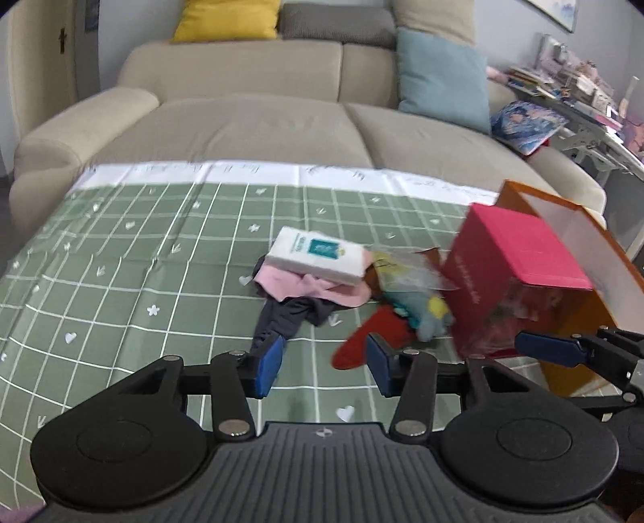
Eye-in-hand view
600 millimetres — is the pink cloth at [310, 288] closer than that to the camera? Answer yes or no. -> yes
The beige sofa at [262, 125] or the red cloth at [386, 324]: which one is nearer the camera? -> the red cloth
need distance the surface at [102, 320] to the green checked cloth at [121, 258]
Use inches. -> ~3.8 inches
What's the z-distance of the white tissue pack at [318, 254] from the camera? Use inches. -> ~12.3 inches
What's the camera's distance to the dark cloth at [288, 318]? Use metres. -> ~0.275 metres
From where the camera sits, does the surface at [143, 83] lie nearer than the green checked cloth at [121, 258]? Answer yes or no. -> no
